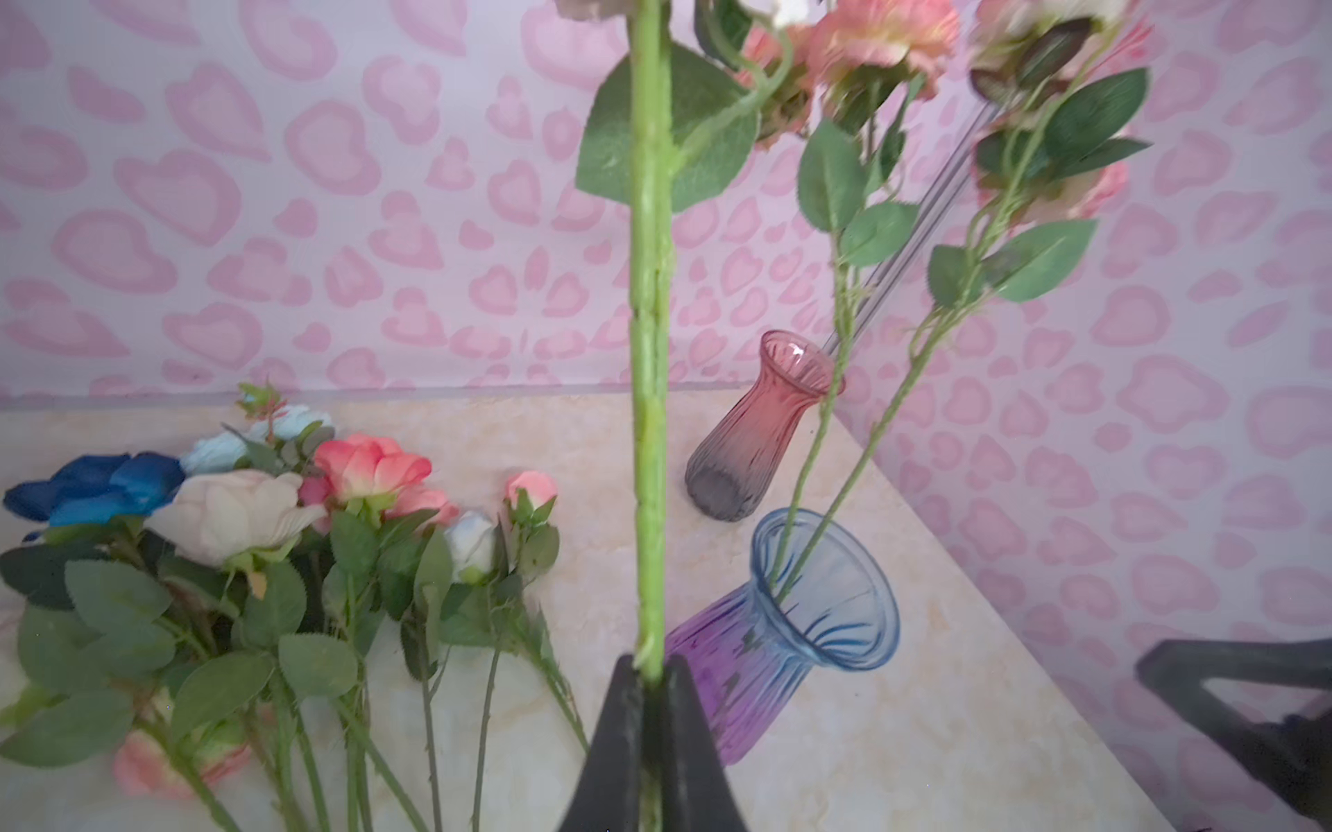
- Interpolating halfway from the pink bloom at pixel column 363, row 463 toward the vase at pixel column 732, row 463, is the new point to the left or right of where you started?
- right
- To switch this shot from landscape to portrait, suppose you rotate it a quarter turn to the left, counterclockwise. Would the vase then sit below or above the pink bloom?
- above
